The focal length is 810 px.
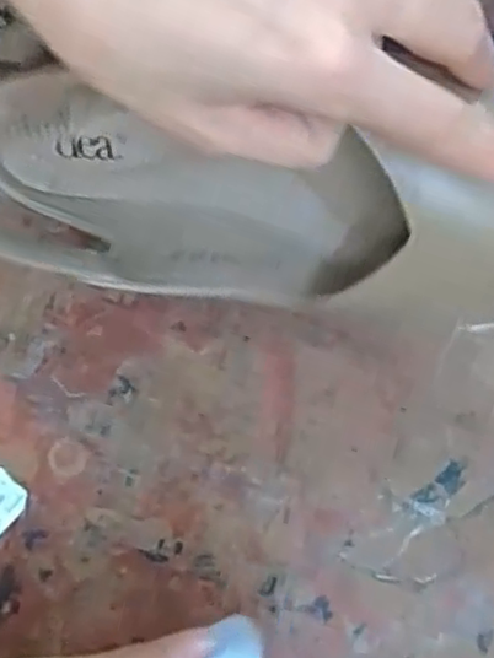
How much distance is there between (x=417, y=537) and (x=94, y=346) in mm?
156

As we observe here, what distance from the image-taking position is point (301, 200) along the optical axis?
300mm

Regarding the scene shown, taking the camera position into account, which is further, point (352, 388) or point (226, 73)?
point (352, 388)

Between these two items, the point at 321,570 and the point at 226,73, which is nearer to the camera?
the point at 226,73

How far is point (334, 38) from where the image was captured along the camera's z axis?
0.19 m

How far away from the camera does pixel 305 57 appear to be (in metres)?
0.19

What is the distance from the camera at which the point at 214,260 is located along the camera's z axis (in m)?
0.31

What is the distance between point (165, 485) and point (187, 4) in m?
0.20

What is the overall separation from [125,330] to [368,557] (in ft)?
0.45

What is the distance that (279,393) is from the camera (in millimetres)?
341

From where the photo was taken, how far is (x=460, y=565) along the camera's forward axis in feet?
1.06

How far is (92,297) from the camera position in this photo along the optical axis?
352mm

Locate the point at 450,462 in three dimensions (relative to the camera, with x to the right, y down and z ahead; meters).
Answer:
(0.084, 0.056, 0.333)

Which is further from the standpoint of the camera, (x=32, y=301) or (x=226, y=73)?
(x=32, y=301)

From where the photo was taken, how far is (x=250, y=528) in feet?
1.08

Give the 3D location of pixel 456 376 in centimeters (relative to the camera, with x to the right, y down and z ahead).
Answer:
(8.8, 2.0, 33.9)

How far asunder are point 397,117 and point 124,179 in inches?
5.87

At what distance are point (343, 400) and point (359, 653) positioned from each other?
0.10 meters

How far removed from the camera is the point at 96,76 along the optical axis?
213 mm

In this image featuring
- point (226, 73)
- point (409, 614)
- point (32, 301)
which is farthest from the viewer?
point (32, 301)

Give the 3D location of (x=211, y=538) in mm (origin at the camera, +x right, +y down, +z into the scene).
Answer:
(-14, 86, 329)

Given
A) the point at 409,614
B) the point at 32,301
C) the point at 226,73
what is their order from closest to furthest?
the point at 226,73, the point at 409,614, the point at 32,301

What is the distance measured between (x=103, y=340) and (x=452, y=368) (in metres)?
0.15
